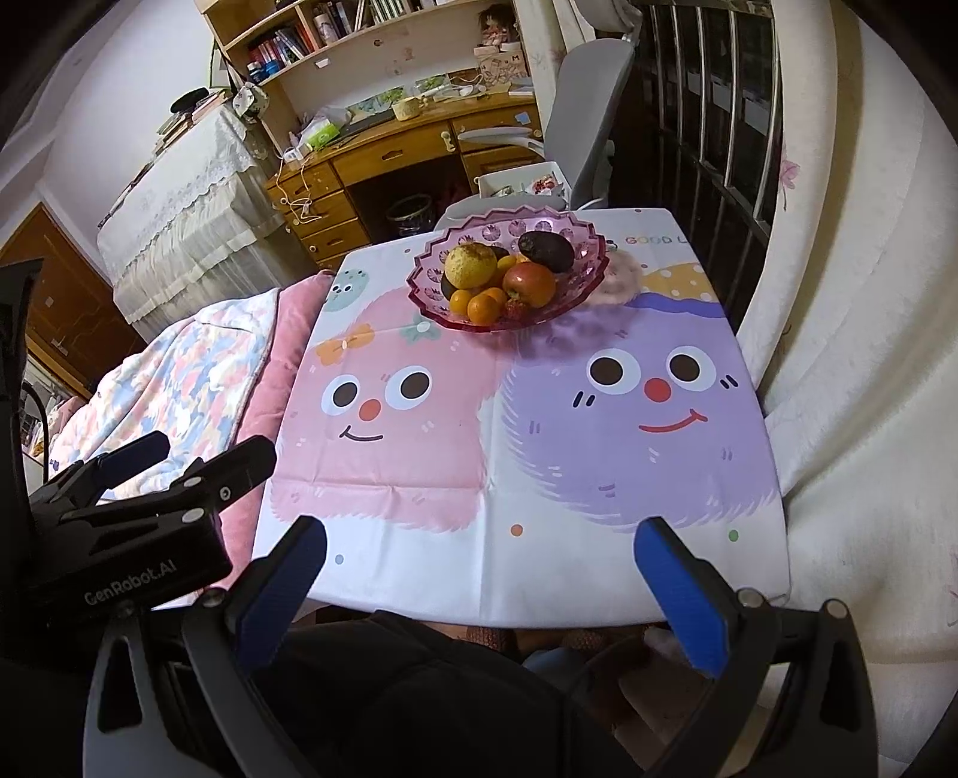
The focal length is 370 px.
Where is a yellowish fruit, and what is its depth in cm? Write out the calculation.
Location: (470, 263)
Edges: (444, 269), (496, 261)
Apparent size = √((496 − 444)² + (269 − 261)²) = 53 px
Real size ≈ 6.8 cm
Depth = focal length × real size ÷ apparent size = 370 × 6.8 ÷ 53 = 47.5 cm
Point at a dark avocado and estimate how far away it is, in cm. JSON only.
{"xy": [550, 249], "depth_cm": 44.6}
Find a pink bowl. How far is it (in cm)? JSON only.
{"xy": [500, 228], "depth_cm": 53.7}
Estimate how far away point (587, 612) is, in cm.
30.1
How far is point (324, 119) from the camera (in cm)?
108.9
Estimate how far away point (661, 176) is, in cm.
76.4
